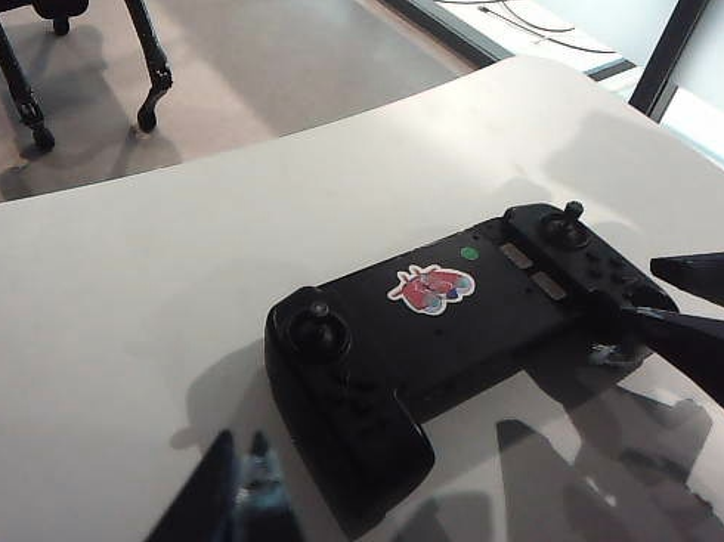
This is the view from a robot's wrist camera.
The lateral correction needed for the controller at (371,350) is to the right.
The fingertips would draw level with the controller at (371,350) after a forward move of 19 cm.
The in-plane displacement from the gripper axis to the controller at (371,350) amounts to 4 cm to the right and 15 cm down.
